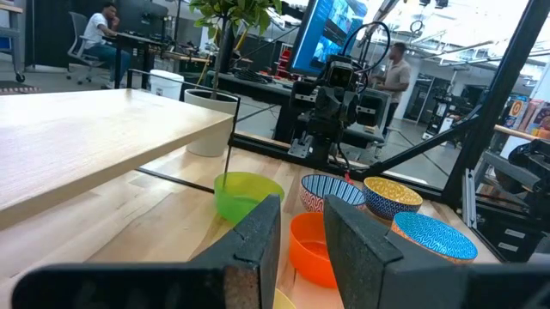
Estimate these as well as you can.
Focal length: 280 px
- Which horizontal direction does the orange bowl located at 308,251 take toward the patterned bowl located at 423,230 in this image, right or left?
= right
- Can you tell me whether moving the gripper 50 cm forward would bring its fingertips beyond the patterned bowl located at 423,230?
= Yes
